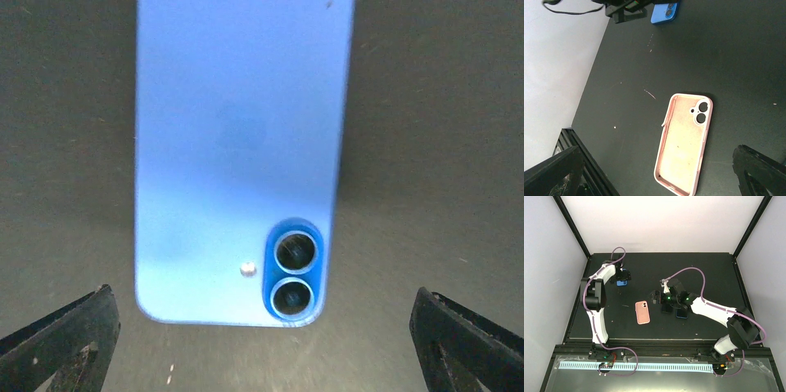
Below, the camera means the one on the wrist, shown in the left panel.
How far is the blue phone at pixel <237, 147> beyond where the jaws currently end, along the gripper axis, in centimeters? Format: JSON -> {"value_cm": 3.1}
